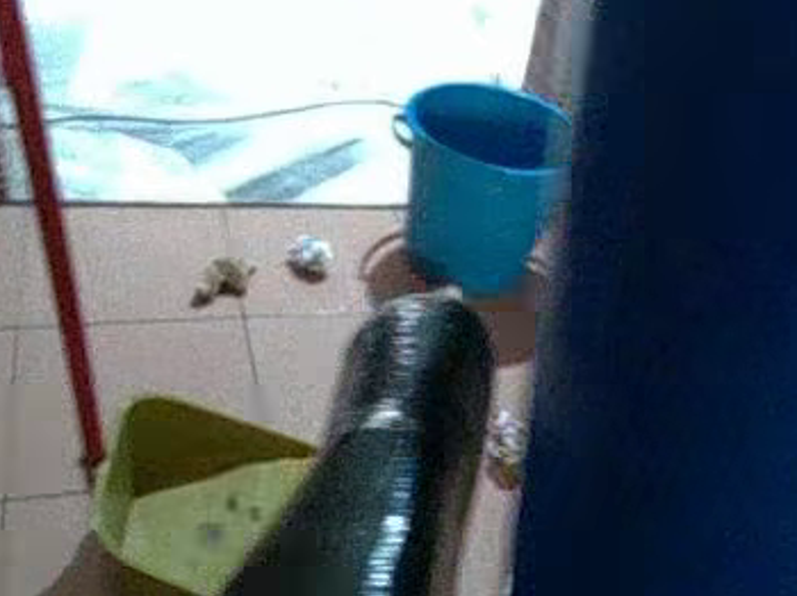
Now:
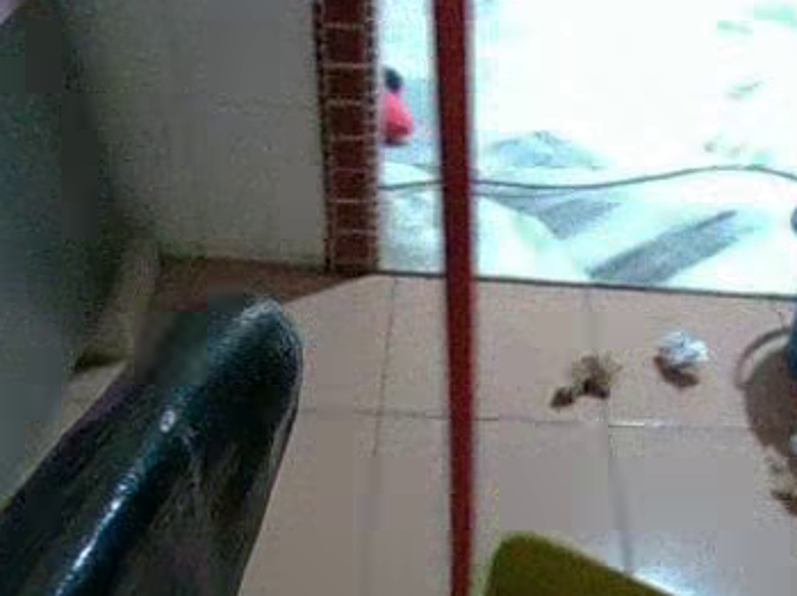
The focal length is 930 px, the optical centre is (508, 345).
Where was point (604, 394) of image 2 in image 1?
[240, 293]
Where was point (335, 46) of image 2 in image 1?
out of view
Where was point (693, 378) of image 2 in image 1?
[321, 274]
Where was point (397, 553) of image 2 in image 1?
[42, 440]
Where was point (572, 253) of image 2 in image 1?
[209, 178]
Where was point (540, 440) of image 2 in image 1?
[181, 335]
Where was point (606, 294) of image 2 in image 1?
[241, 211]
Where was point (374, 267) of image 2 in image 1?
[2, 197]
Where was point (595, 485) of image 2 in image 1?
[233, 366]
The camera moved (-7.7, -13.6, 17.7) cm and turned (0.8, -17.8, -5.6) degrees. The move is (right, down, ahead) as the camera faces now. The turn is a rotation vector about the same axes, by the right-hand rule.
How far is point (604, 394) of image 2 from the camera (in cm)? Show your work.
Match in image 1: (240, 293)
Lens distortion: small
Corrected for the turn = (240, 293) rotated by (-0.8, 17.8, 5.6) degrees = (541, 297)
Parallax in y = 297 - 394 = -97 px
Pixels from centre = 297 - 345 = -48 px
Depth = (focal length * move down - pixels from centre * move ahead) / parallax = (930 * (-13.6) - (-48) * 17.7) / (-97) = (-12648 - (-849.6)) / (-97) = -11798.4 / (-97) = 121.6 cm
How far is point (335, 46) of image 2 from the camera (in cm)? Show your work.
Match in image 1: out of view, so can't triangulate
Depth by eye ~ 113.2 cm
